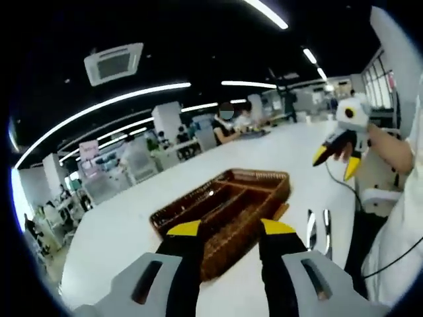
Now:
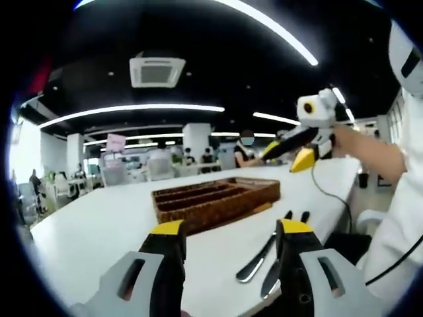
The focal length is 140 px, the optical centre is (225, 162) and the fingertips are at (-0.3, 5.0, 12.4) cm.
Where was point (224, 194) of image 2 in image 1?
[236, 207]
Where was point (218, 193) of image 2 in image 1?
[228, 206]
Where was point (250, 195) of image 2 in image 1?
[267, 204]
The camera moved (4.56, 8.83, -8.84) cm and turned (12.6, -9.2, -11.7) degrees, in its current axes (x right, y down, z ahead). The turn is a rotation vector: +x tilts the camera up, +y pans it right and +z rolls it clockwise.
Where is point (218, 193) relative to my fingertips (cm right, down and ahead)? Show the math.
Same point in image 1: (228, 206)
Lens distortion: small
Without the rotation = (228, 206) rotated by (-12.6, 9.2, 11.7) degrees = (239, 246)
Shift in y = 246 - 193 = 53 px
Pixels from centre = 246 - 162 = 84 px
Depth = (focal length × move down - pixels from centre × move ahead) / shift = (140 × 8.83 - 84 × (-8.84)) / 53 = (1236.2 - (-742.56)) / 53 = 1978.76 / 53 = 37.3 cm
Right of the camera = (x - centre x) × depth / focal length = (218 - 225) × 37.3 / 140 = -1.9 cm
Down from the camera = (y - centre y) × depth / focal length = (193 - 162) × 37.3 / 140 = 8.3 cm
Offset = (right, down, depth) - fingertips = (-1.9, 8.3, 37.3) - (-0.3, 5.0, 12.4) = (-1.6, 3.3, 24.9) cm
Between the fingers? no
